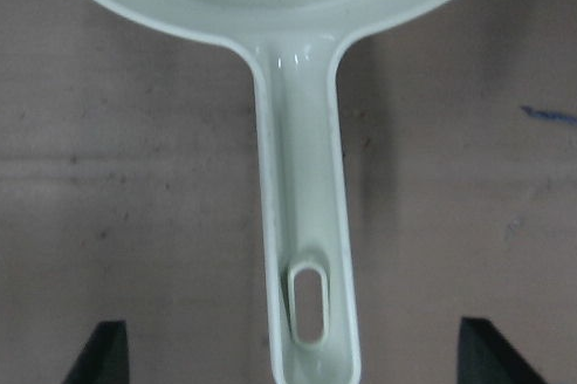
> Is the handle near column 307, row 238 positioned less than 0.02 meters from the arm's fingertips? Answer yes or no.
No.
